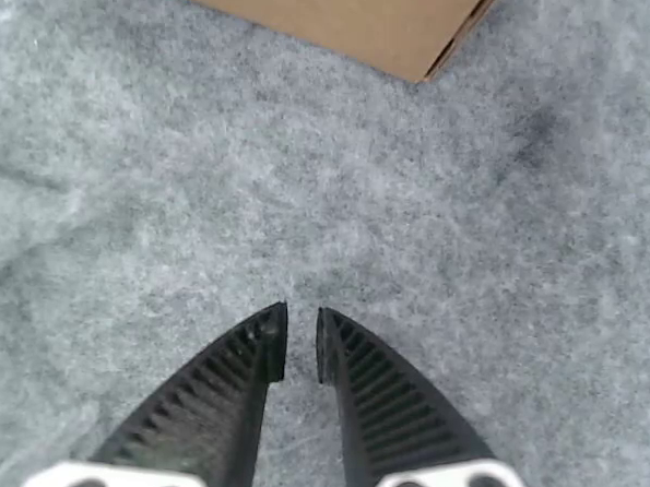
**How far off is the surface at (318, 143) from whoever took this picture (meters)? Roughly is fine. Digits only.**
0.15

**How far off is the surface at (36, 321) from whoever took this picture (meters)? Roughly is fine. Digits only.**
0.13

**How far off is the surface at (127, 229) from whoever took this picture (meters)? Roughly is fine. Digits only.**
0.14

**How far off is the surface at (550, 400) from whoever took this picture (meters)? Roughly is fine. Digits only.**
0.15

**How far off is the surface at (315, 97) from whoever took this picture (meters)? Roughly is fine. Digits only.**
0.15

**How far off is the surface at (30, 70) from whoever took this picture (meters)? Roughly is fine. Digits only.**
0.14

